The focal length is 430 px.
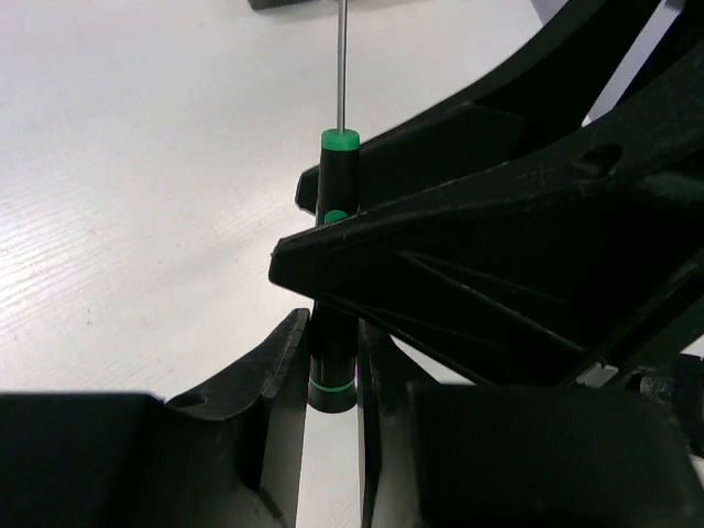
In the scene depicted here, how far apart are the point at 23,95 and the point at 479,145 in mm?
302

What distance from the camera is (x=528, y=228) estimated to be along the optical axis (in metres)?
0.09

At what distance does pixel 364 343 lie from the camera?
11.0 centimetres

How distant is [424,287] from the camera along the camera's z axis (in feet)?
0.35

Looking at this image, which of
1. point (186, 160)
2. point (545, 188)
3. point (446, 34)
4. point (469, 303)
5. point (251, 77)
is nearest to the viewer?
point (545, 188)

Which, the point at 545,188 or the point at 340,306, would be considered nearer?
the point at 545,188

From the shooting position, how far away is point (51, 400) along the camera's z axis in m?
0.03

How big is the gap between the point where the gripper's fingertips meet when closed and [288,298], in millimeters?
192

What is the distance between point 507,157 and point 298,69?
0.29 m

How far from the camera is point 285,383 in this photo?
0.09 m

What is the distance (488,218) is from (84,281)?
0.903 ft

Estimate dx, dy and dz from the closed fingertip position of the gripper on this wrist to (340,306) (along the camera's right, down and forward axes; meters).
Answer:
(0.004, -0.007, -0.031)

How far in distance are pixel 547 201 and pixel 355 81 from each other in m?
0.35

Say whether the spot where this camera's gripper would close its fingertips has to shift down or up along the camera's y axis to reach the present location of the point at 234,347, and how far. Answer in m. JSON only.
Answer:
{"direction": "down", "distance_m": 0.039}

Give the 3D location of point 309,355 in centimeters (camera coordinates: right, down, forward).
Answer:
(-1.2, 2.7, 13.5)

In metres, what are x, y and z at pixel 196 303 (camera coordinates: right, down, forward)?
(-0.108, 0.023, 0.307)

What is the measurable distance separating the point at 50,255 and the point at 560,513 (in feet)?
1.04

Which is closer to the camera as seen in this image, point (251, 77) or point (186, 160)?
point (186, 160)

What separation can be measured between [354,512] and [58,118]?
357mm

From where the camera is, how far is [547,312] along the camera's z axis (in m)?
0.10

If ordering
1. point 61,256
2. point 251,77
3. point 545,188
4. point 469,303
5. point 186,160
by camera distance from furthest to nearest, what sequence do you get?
point 251,77
point 186,160
point 61,256
point 469,303
point 545,188

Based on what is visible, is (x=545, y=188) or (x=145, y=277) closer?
(x=545, y=188)

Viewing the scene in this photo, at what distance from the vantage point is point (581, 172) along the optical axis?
8.1cm

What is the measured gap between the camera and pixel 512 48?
1.641ft

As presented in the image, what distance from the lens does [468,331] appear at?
0.11 m

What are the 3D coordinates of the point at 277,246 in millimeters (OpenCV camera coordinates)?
(-18, -6, 114)

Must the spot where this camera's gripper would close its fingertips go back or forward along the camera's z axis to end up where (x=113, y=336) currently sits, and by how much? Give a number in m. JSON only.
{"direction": "forward", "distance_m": 0.131}
